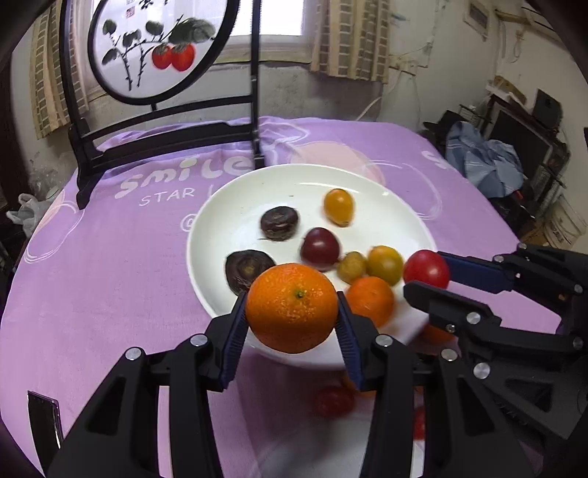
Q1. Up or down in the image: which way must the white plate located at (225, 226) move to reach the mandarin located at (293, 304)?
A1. down

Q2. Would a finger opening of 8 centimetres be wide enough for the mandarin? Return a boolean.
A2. true

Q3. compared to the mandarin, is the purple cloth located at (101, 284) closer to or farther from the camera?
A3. farther

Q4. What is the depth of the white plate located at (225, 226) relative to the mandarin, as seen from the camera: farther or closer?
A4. farther

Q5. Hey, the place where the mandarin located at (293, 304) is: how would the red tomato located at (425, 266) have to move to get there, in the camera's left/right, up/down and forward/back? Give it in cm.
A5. left by 7.6; down by 1.3; back by 1.8

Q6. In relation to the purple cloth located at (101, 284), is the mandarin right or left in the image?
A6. right

